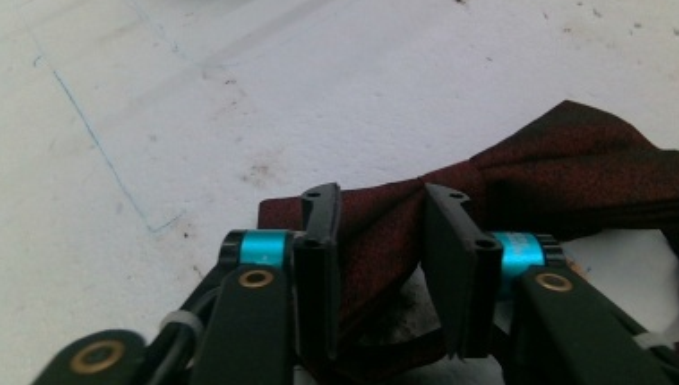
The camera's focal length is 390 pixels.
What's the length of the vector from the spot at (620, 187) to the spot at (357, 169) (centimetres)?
approx 7.9 centimetres
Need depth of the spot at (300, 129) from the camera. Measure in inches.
6.1 inches.
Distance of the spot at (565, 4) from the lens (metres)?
Roughly 0.175 metres.
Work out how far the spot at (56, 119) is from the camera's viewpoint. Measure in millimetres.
180 millimetres or so.
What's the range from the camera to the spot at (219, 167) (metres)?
Estimated at 0.151 metres.
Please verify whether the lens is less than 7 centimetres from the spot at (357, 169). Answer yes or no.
No.
